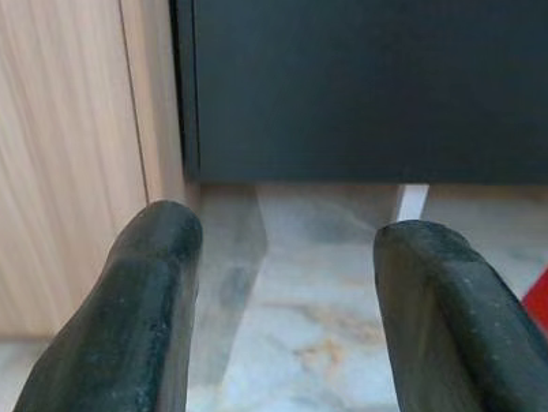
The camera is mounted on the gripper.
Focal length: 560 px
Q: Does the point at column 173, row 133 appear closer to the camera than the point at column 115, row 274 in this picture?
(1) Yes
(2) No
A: (2)
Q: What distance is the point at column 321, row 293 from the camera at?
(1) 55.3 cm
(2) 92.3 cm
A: (2)
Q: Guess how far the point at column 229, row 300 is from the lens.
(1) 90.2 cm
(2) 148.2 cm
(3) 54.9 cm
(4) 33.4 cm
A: (1)
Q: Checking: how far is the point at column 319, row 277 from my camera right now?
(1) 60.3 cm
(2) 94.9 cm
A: (2)
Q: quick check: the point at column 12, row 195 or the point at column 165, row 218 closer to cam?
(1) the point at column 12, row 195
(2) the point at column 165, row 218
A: (2)
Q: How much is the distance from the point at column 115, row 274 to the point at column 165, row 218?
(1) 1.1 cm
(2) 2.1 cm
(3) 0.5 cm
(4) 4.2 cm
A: (2)
